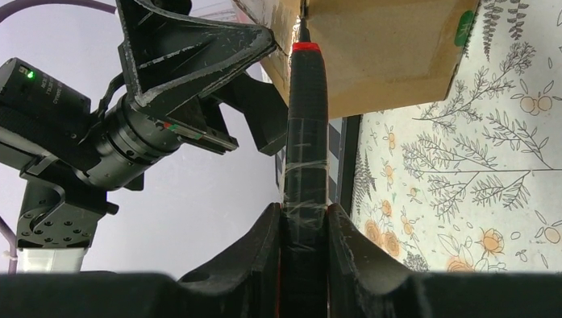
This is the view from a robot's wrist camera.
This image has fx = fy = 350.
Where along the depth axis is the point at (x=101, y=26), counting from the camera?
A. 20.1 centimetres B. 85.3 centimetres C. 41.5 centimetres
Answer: B
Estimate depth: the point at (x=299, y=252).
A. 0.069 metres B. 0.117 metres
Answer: B
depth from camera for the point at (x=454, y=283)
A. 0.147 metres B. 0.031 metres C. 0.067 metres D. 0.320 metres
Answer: B
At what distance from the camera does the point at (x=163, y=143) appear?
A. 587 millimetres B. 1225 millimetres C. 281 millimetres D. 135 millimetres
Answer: C
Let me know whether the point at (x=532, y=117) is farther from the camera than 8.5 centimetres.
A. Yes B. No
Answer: A
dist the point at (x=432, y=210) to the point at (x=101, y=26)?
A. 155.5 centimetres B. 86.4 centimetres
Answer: B
